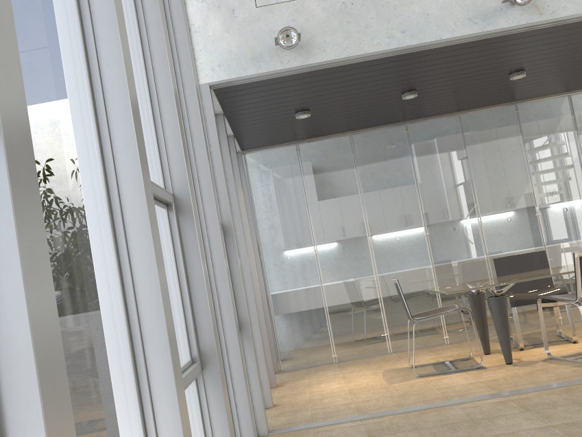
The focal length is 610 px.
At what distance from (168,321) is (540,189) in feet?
21.2

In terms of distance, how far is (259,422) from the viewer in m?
4.47

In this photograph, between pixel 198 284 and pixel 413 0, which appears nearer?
pixel 198 284

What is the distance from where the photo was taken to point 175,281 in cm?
264

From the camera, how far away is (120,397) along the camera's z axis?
1.63 m

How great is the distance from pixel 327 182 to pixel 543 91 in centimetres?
267

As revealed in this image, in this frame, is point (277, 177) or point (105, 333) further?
point (277, 177)

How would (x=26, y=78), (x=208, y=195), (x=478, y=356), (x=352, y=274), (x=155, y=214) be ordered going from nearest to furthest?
(x=26, y=78)
(x=155, y=214)
(x=208, y=195)
(x=478, y=356)
(x=352, y=274)

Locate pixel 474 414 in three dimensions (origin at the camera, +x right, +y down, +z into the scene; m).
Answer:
(1.25, 1.33, 4.15)

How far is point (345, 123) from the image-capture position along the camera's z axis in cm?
692

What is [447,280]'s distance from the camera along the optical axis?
727 centimetres

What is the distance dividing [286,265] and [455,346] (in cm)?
216

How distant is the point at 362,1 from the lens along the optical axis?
4.73 metres

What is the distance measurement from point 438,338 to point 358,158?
2.35 meters

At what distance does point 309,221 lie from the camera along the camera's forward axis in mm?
7329

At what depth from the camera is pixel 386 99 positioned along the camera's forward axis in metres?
6.15

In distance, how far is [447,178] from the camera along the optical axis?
7390 mm

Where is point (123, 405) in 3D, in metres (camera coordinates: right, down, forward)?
(-0.46, 0.51, 1.64)

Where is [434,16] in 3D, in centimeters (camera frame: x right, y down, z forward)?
(109, -153, 471)

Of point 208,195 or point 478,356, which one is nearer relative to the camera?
point 208,195

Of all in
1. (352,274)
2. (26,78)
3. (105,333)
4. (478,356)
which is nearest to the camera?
(26,78)

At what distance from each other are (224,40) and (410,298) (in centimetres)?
396

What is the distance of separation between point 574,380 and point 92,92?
164 inches
